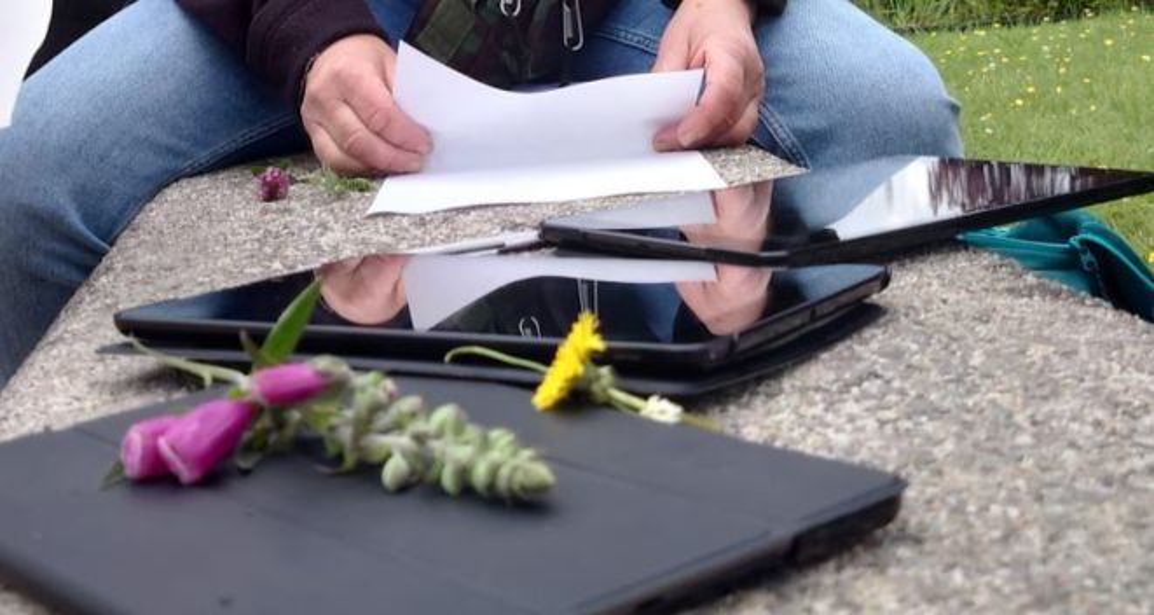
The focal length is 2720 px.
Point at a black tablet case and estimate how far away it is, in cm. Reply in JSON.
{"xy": [631, 381], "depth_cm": 89.5}
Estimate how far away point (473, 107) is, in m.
1.296
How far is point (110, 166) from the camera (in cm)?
130.4
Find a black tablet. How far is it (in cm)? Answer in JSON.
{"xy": [524, 308], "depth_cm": 96.9}
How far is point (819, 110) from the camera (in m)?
1.327
